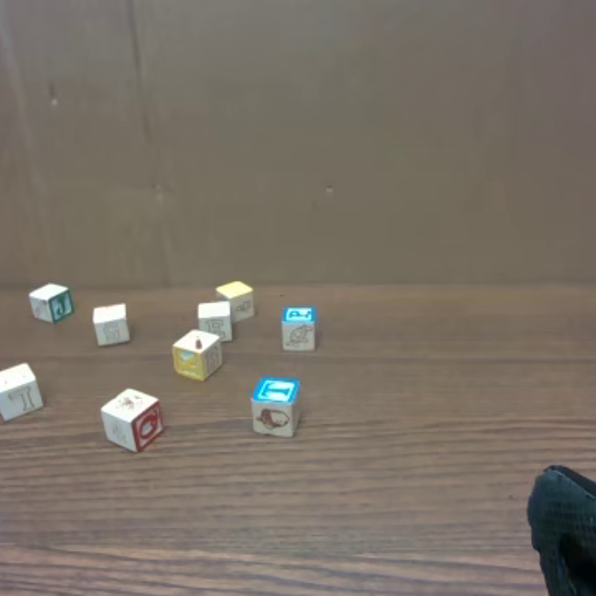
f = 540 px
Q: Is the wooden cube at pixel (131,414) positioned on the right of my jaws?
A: No
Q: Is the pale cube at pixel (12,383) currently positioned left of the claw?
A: Yes
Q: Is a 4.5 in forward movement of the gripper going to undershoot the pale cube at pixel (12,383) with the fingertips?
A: Yes
